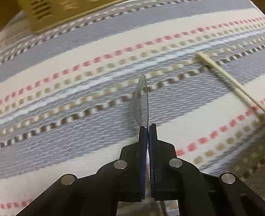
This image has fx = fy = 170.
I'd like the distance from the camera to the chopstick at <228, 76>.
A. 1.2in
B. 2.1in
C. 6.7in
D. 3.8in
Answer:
C.
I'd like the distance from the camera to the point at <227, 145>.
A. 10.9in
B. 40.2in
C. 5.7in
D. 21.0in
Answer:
C.
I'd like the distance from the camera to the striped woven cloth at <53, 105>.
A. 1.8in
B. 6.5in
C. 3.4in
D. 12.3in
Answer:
B.
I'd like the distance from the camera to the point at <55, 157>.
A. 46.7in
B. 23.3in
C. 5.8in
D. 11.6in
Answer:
C.
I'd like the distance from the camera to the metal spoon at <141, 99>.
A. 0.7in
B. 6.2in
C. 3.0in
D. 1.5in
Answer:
B.
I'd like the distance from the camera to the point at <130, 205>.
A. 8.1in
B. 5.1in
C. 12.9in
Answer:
B.
